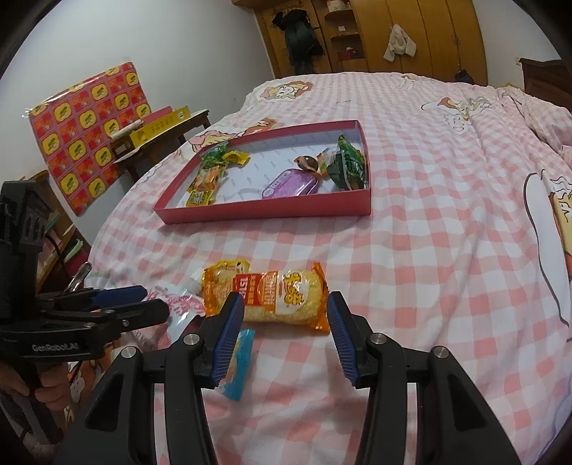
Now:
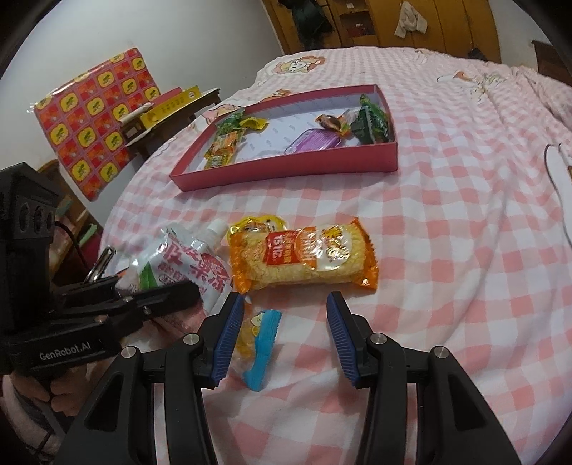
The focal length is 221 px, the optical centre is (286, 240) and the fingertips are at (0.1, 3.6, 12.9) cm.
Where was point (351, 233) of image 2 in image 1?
[309, 280]
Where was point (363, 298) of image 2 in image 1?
[318, 339]
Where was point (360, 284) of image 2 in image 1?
[314, 327]
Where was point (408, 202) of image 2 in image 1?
[378, 249]
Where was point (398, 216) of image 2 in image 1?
[366, 263]
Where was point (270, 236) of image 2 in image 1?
[237, 278]
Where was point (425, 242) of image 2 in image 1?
[391, 289]
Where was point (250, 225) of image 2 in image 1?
[222, 267]
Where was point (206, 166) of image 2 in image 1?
[188, 201]
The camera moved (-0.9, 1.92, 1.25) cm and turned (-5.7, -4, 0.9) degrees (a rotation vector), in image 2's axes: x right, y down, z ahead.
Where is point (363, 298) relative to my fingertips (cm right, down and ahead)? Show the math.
In image 1: (318, 339)
Lens distortion: too large to triangulate
Depth by eye ≈ 12.9 cm
Right of the camera ≈ 4.8 cm
Down from the camera ≈ 3.6 cm
From the fingertips = (right, down, depth) − fingertips = (4.8, 3.6, 12.9) − (0.1, 3.6, 12.9) = (4.7, 0.0, 0.0) cm
Is that point where the fingertips would close? maybe
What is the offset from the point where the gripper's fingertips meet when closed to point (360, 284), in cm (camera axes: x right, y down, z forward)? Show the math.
In image 1: (314, 327)
Lens distortion: too large to triangulate
Depth by eye ≈ 13.1 cm
Right of the camera ≈ 4.6 cm
Down from the camera ≈ 2.8 cm
From the fingertips = (right, down, depth) − fingertips = (4.6, 2.8, 13.1) − (0.1, 3.6, 12.9) = (4.5, -0.8, 0.2) cm
Is that point where the fingertips would close? maybe
